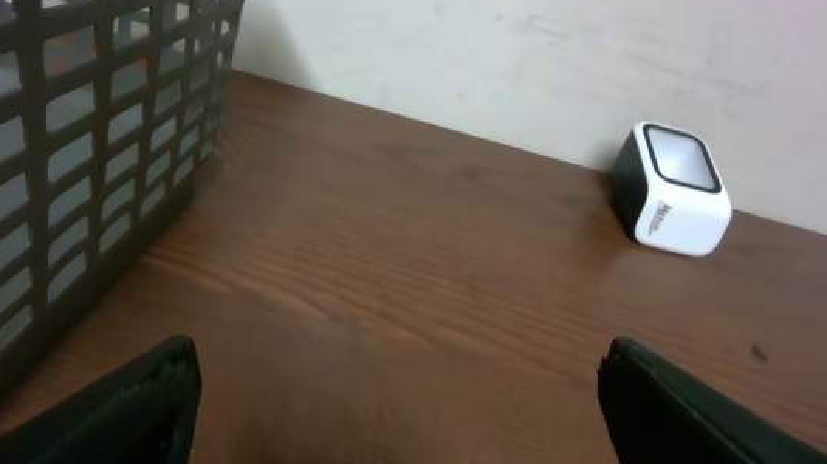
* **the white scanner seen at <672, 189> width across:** 0.121 metres.
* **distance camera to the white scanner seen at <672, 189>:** 0.476 metres.
